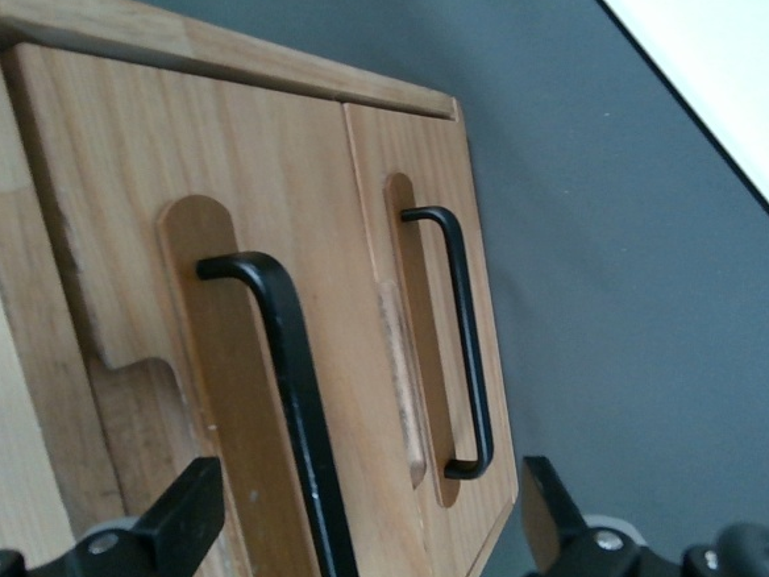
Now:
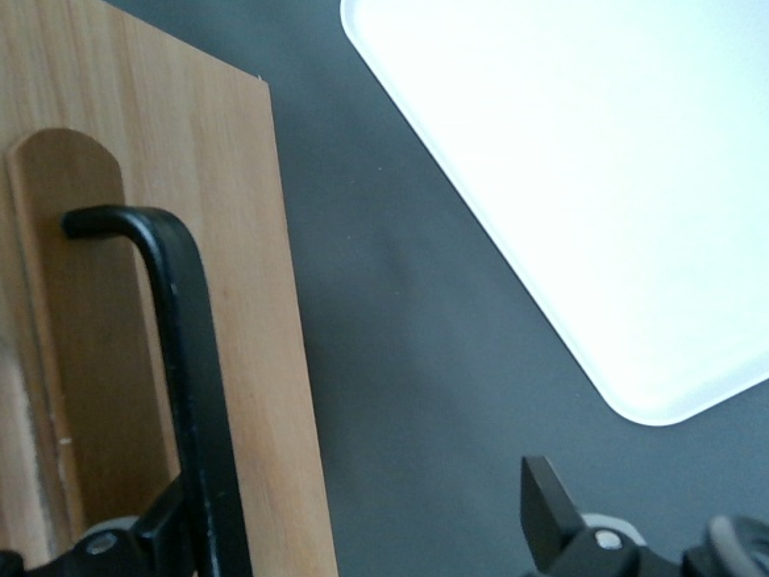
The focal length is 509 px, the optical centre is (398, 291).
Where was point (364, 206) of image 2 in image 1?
[585, 156]
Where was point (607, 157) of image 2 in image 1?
out of view
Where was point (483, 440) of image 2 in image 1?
[722, 404]
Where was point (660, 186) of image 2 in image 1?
out of view
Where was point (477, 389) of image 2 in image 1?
[717, 350]
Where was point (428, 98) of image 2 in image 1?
[675, 26]
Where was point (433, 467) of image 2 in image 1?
[658, 429]
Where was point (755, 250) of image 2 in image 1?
out of view
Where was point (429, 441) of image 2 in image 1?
[655, 404]
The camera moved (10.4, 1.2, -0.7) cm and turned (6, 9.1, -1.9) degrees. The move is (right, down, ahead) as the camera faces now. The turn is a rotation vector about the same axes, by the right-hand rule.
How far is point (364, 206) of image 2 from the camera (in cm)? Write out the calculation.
Match in image 1: (585, 156)
Lens distortion: small
Without the rotation = (585, 156) rotated by (-6, -9.1, 1.9) degrees = (498, 221)
Disparity in x = 498 − 364 = 134 px
Pixels from centre = 498 − 398 = 100 px
Depth = (focal length × move right − pixels from centre × move ahead) ÷ disparity = (509 × 10.4 − 100 × (-0.7)) ÷ 134 = (5293.6 − (-70)) ÷ 134 = 5363.6 ÷ 134 = 40.0 cm
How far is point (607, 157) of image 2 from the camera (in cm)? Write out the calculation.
Match in image 1: out of view, so can't triangulate
Depth by eye ≈ 32.9 cm
